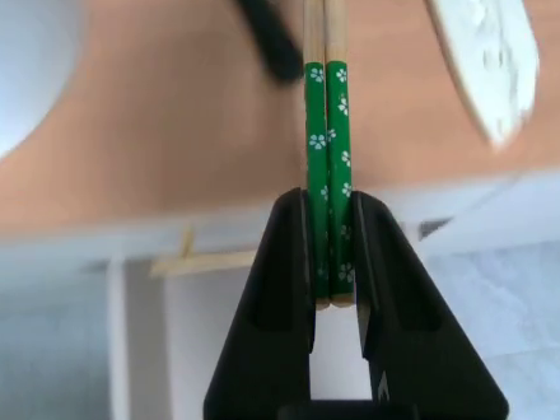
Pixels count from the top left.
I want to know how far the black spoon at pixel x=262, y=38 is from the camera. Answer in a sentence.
It's roughly 20.9 centimeters from the lens.
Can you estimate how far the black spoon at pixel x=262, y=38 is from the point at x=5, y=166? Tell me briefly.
About 13.9 centimeters apart.
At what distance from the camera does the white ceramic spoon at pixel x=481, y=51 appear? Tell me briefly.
Somewhere near 20.1 centimeters.
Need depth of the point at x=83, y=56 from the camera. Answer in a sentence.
The point at x=83, y=56 sits about 21.7 centimeters away.
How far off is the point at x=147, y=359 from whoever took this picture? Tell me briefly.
Around 52.0 centimeters.
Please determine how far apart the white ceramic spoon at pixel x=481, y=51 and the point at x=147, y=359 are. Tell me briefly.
About 49.1 centimeters, straight-line.
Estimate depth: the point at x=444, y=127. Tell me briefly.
Roughly 19.5 centimeters from the viewpoint.
